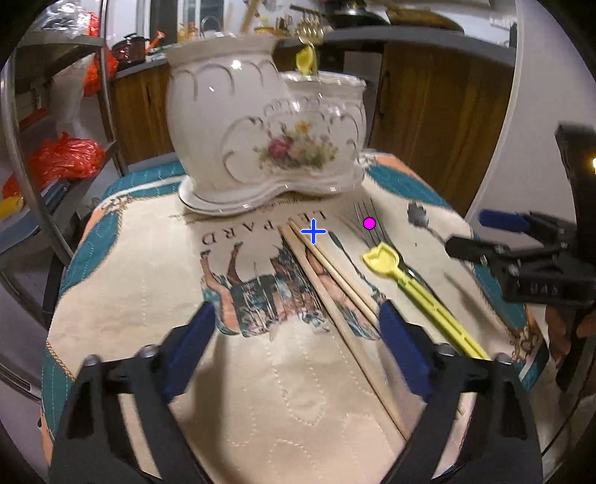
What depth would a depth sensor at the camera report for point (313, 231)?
around 19.2 centimeters
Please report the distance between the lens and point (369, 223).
around 20.2 centimeters
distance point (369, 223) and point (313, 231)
around 5.4 centimeters
